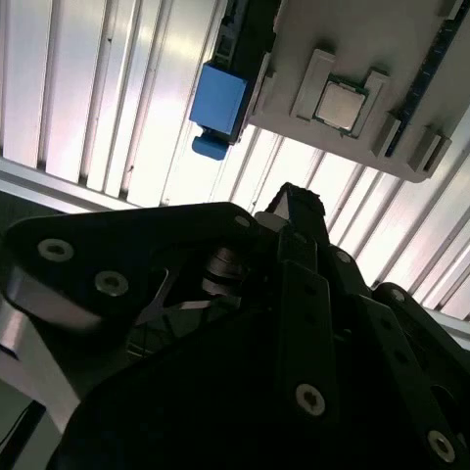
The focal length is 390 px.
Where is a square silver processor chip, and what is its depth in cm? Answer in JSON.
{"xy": [339, 107], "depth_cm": 31.5}
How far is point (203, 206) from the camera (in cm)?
11.0
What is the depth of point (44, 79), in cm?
32.9
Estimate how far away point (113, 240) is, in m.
0.083
